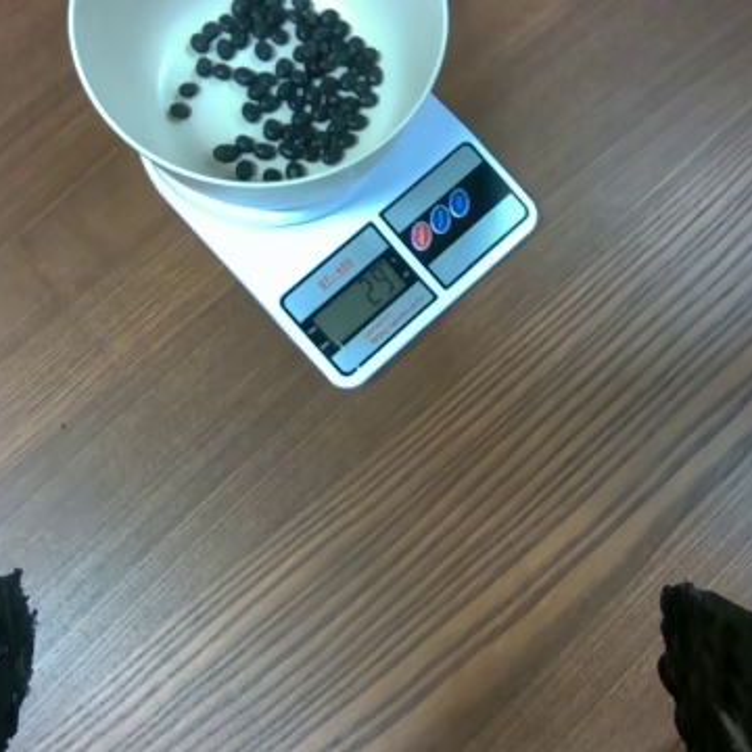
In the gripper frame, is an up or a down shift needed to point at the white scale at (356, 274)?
down
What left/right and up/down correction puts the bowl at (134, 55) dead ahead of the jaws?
112 mm left, 69 mm up
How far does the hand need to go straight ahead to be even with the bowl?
299 mm
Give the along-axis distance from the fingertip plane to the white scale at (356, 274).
281 mm
